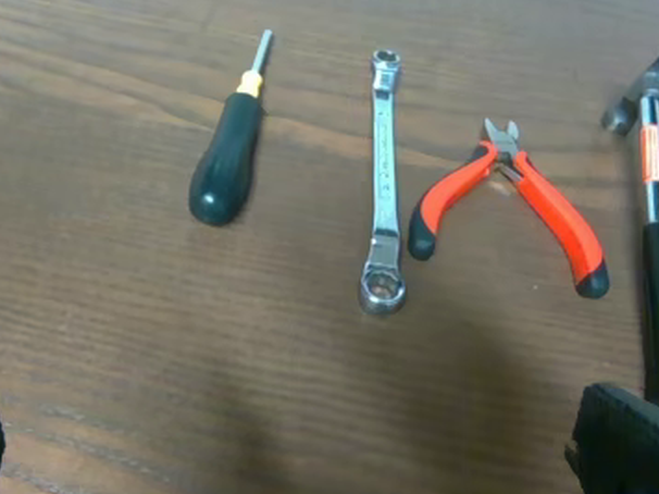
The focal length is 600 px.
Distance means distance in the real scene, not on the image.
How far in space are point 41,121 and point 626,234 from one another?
288mm

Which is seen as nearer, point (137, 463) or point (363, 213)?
point (137, 463)

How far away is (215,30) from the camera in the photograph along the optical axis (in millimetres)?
347

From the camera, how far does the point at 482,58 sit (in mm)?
369

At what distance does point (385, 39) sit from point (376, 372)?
0.727 feet

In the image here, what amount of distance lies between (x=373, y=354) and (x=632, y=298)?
12.3cm

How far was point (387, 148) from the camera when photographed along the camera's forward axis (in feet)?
0.97

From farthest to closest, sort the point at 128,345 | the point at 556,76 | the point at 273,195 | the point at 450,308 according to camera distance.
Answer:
the point at 556,76 > the point at 273,195 > the point at 450,308 > the point at 128,345

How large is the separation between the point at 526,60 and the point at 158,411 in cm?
30.0

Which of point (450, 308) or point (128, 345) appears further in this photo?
point (450, 308)

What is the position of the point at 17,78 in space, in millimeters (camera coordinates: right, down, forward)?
(-163, -88, 297)

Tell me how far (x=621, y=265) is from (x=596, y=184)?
2.01 inches

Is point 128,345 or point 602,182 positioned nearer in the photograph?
point 128,345

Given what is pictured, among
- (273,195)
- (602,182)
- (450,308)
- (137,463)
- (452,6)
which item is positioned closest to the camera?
(137,463)

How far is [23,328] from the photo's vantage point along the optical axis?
217mm

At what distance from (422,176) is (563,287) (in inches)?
3.21

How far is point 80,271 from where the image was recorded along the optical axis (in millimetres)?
236

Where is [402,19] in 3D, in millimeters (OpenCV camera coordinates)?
(46, -146, 382)

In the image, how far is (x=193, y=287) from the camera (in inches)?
9.45

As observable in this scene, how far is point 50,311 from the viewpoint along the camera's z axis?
0.733 feet

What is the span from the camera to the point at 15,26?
1.054 feet

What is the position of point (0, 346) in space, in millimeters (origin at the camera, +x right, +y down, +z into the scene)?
(-120, 37, 211)

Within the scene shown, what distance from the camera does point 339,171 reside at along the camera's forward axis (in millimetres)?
292
